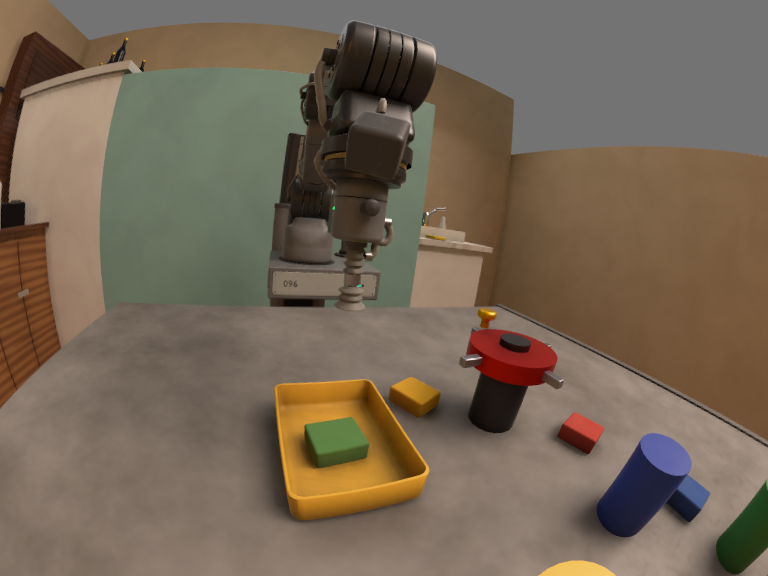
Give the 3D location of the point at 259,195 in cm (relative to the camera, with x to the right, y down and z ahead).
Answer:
(-64.7, -48.1, 135.7)

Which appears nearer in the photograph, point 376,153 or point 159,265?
point 376,153

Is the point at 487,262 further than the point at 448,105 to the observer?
Yes

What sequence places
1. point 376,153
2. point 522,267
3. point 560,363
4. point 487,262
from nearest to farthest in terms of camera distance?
point 376,153 → point 560,363 → point 522,267 → point 487,262

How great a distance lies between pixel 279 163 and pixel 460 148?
2.032m

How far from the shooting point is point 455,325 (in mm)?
648

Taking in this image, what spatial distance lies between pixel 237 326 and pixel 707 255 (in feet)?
8.425

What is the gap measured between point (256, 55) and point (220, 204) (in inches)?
64.86

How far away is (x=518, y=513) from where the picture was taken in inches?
6.88

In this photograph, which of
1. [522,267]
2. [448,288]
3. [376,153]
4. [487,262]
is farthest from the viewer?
[487,262]

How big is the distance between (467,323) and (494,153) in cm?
287.1

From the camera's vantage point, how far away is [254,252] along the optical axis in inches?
56.08

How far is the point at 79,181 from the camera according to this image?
0.890 metres

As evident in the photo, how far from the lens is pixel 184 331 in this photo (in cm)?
41.9

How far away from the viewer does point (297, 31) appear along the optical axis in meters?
1.786

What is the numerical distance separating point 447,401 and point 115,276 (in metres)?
1.784

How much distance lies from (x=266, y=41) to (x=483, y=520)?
9.914 feet

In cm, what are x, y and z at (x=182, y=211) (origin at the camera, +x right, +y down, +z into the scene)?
(-105.0, -39.9, 121.7)

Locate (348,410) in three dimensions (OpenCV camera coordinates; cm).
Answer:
(-4.0, 13.8, 30.4)

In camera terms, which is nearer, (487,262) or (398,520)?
(398,520)

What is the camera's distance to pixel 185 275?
4.281ft

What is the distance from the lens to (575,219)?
220.0 cm

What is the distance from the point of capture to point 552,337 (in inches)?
24.69
